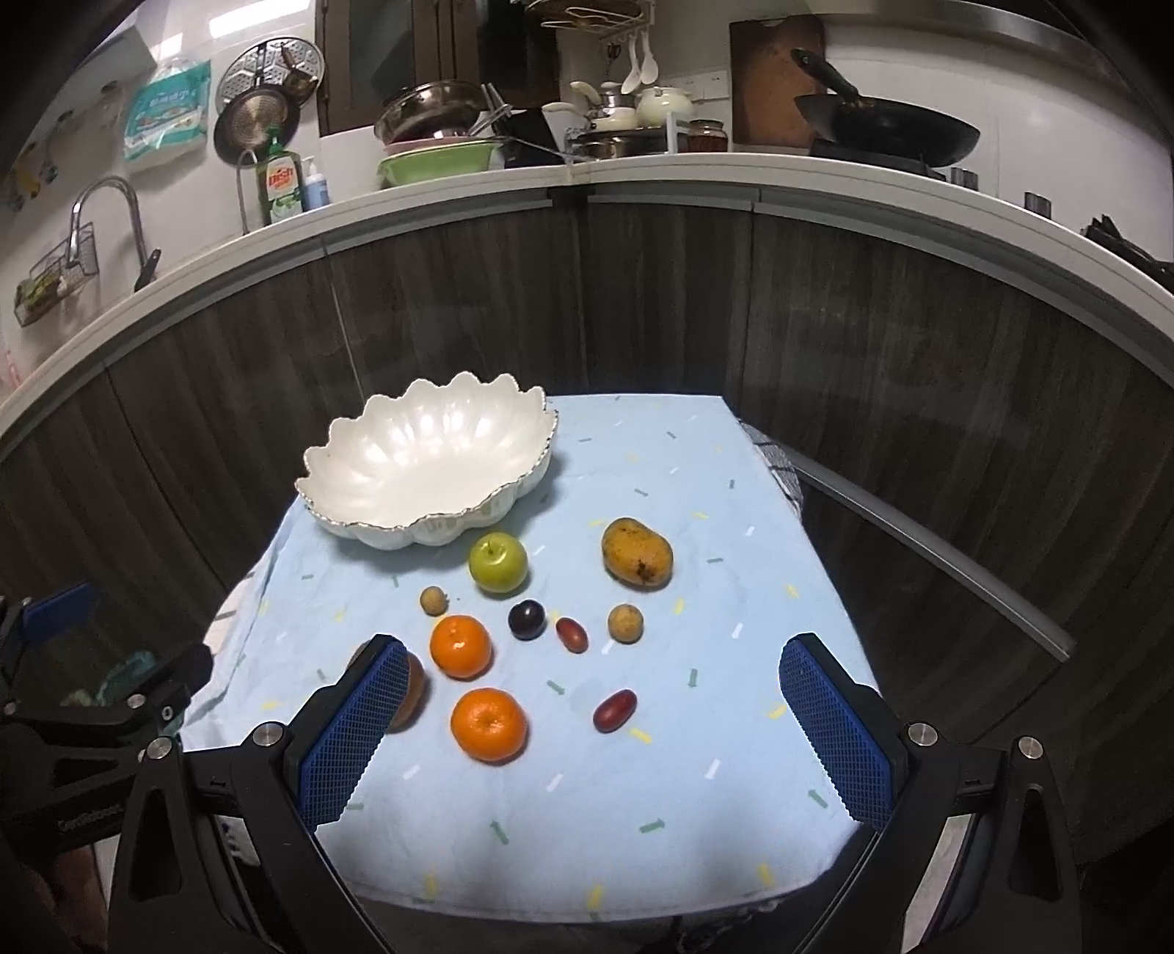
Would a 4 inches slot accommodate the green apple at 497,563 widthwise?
Yes

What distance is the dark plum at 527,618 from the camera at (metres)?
Roughly 0.319 metres.

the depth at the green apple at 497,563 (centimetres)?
It's roughly 34.3 centimetres from the lens.

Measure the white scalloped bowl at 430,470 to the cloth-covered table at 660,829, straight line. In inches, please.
They're about 17.0 inches apart.

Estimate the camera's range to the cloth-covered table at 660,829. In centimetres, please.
21.0 centimetres from the camera.

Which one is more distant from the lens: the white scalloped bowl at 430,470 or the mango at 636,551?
That would be the white scalloped bowl.

